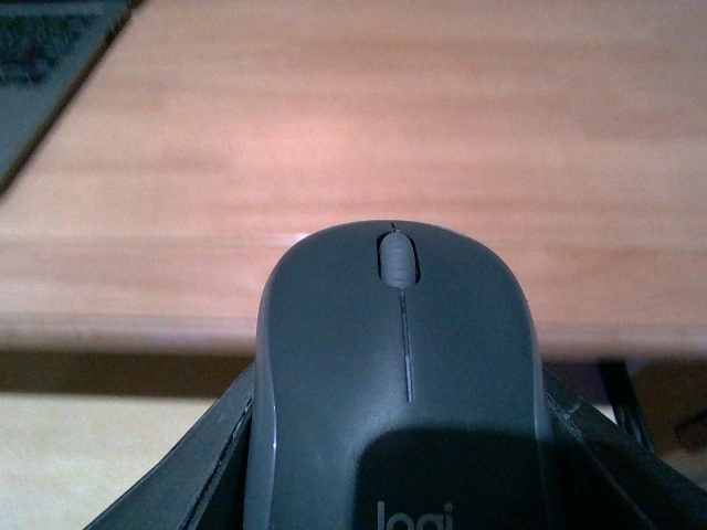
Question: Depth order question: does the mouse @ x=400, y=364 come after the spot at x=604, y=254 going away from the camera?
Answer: no

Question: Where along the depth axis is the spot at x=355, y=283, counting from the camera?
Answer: Maybe 8.5 cm.

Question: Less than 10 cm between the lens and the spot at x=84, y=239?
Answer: no

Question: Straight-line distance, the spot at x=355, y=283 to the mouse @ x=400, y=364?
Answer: 1.9 cm or so.

